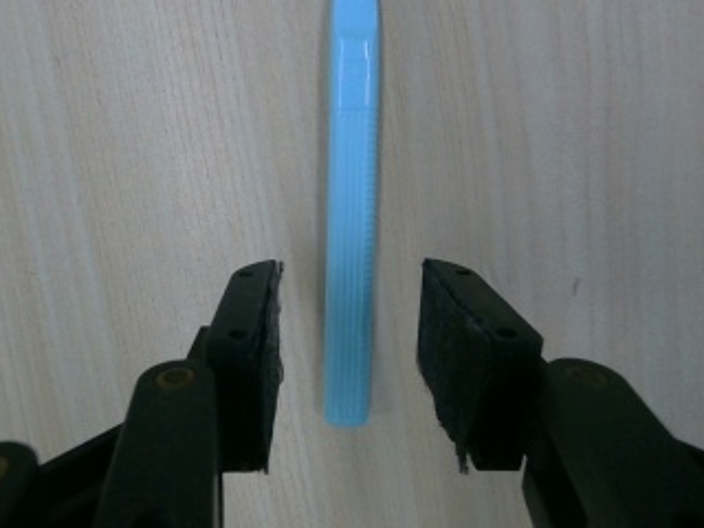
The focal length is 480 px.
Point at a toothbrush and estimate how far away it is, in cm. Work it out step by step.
Location: (342, 344)
Edges: (329, 212), (376, 213)
Size in pixels = √((376 − 329)² + (213 − 212)²) = 47 px
Actual size ≈ 1.2 cm
Depth = focal length × actual size ÷ size in pixels = 480 × 1.2 ÷ 47 = 12.3 cm
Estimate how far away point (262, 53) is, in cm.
12.8
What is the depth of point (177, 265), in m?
0.134
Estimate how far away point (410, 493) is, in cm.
13.7
